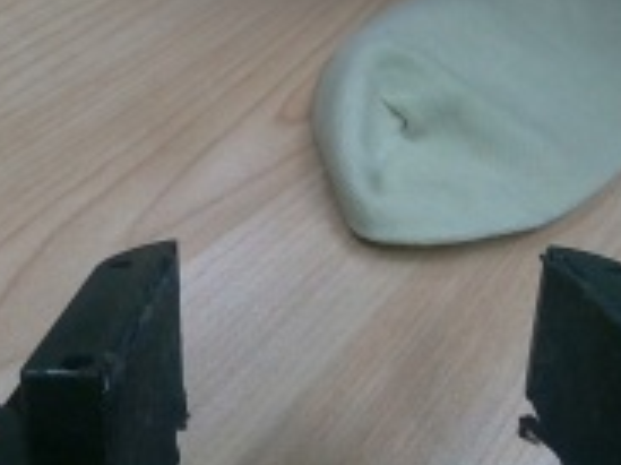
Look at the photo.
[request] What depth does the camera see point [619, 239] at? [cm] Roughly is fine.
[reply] 17 cm
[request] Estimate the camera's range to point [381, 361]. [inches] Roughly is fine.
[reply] 6 in
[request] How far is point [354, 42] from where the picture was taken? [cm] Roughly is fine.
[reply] 18 cm
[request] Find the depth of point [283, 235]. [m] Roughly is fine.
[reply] 0.16 m
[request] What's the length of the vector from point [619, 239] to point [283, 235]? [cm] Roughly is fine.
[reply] 8 cm
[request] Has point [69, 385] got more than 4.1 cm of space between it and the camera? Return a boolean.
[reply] true
